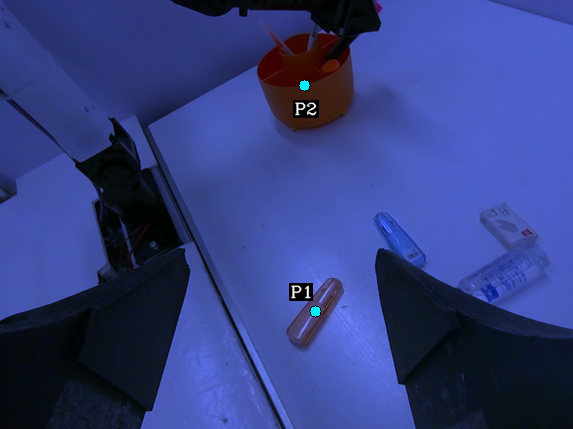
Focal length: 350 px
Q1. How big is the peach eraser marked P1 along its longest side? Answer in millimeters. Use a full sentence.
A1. A ruler laid along the peach eraser marked P1 would read about 85 mm.

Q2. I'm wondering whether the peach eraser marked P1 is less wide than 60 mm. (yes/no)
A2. Yes.

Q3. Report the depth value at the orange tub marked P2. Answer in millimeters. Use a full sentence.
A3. The orange tub marked P2 is at a depth of 498 mm.

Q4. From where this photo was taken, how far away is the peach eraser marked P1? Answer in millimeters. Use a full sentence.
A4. The distance from the camera to the peach eraser marked P1 comes out to 384 mm.

